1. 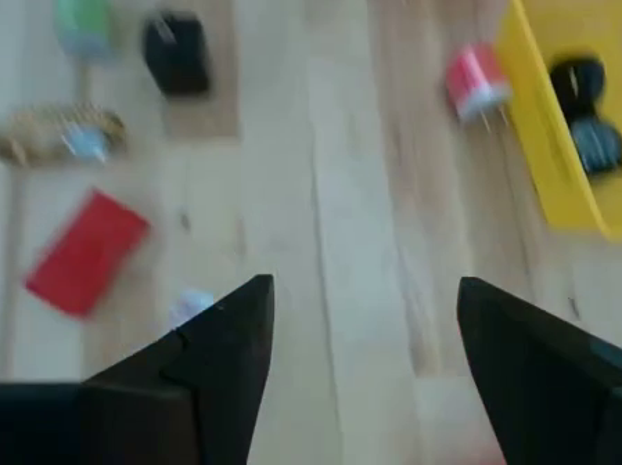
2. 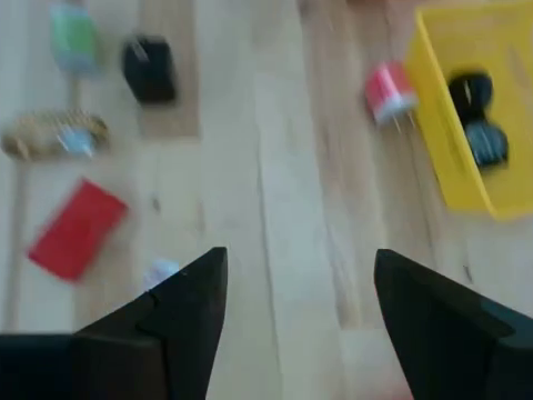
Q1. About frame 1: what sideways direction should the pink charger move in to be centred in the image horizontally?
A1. left

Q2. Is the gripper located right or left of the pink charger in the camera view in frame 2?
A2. left

